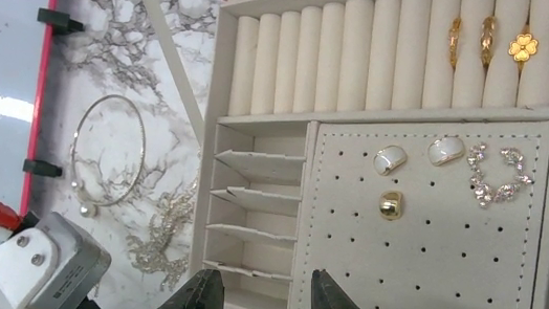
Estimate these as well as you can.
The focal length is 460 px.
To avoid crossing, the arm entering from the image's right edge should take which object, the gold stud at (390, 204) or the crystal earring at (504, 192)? The crystal earring.
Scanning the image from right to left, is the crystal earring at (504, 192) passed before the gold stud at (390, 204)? Yes.
